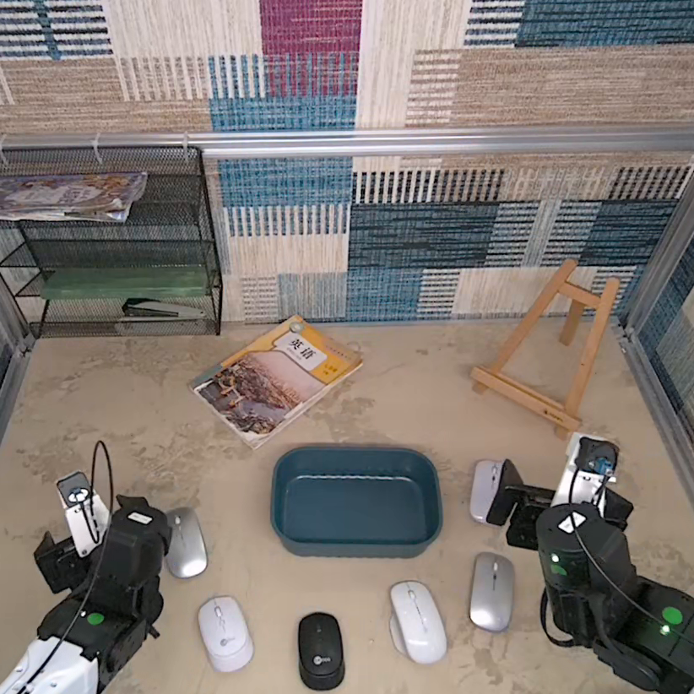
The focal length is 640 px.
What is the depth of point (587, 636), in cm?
58.5
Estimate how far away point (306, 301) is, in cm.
122.7
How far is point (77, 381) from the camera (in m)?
1.15
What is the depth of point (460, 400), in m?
1.12
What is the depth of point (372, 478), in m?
1.01
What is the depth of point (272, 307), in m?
1.23
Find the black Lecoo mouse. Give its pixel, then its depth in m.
(320, 660), 0.817 m
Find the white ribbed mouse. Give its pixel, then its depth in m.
(221, 620), 0.857 m
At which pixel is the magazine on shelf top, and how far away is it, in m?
(99, 195), 0.892 m
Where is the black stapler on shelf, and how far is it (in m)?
(134, 306), 1.115 m
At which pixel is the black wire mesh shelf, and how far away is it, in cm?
(153, 271), 113.8 cm
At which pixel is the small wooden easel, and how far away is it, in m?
(511, 390), 1.065 m
